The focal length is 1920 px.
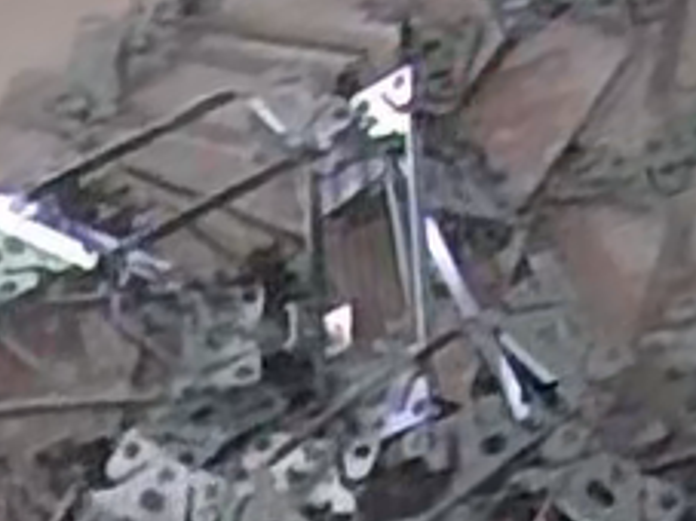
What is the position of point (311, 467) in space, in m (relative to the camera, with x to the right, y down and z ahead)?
(-0.009, 0.048, 0.445)

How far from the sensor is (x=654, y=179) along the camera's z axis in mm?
526

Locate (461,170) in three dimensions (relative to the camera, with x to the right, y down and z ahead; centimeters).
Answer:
(3.0, -2.4, 51.6)

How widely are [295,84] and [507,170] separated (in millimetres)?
62

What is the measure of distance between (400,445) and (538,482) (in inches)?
1.43

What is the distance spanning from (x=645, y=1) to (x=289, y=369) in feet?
0.556

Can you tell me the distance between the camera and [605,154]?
21.02 inches

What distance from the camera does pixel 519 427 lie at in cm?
44.8

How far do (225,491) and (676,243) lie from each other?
0.153m

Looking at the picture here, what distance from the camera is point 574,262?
0.513 metres

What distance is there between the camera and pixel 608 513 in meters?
0.427

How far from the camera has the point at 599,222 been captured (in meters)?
0.520

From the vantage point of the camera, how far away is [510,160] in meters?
0.531

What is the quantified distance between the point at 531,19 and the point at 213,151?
0.104 m

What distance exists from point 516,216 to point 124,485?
0.137m

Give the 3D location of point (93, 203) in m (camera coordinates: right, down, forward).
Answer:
(-0.071, -0.016, 0.536)

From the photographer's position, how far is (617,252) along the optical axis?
1.679 feet

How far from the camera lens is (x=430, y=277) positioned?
47.9 cm
